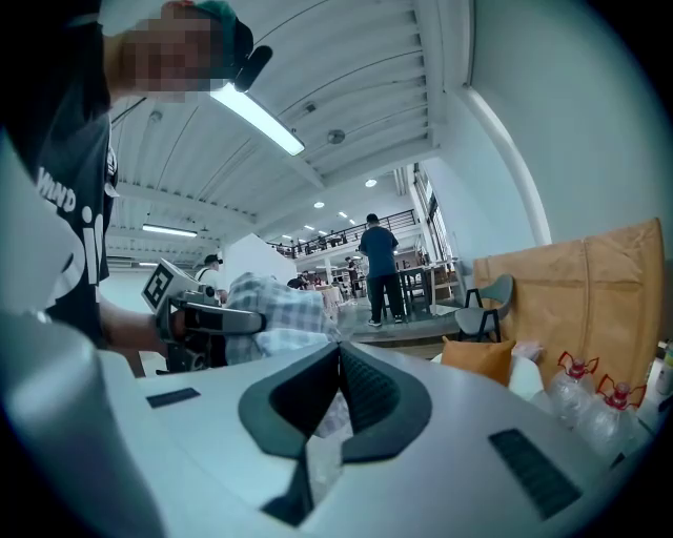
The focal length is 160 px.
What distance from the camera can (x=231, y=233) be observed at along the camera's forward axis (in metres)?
3.785

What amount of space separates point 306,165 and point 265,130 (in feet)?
3.348

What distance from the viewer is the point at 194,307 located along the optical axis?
5.47 inches

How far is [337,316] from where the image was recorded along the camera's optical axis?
347.6cm

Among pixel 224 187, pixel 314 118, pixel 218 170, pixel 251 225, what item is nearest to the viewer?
pixel 314 118

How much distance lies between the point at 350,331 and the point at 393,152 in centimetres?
294.0

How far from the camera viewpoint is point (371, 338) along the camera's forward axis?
2.066 metres

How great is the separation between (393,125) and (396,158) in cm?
50.7

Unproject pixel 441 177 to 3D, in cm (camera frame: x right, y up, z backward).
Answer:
(176.9, 150.3, -222.6)

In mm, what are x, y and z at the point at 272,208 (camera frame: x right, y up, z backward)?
(-1355, 1185, -3096)

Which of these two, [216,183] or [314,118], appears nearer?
[314,118]

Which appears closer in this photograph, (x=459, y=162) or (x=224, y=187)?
(x=459, y=162)

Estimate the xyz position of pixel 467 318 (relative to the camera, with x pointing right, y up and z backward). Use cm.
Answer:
(121.3, -50.5, -119.8)

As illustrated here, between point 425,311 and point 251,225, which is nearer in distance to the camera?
point 425,311

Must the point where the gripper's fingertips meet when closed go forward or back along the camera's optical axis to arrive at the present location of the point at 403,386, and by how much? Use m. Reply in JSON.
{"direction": "back", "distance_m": 0.049}

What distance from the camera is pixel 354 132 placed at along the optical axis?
1.721 metres

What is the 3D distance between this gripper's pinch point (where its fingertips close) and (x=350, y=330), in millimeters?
2692

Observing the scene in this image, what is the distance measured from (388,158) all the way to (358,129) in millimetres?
681

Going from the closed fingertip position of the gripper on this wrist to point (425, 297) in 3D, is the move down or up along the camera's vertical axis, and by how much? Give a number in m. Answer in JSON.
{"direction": "down", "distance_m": 0.475}

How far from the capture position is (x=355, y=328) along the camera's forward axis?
2587 millimetres

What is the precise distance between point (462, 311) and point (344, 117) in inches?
98.87

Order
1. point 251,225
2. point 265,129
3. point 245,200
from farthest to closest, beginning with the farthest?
point 251,225, point 245,200, point 265,129

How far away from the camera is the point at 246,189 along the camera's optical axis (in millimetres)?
2422

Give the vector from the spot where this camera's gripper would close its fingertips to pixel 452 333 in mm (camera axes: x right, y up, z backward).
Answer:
(1362, -757, -1437)

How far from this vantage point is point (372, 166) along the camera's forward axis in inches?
87.16

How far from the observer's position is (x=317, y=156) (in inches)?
80.51

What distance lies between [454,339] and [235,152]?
3597mm
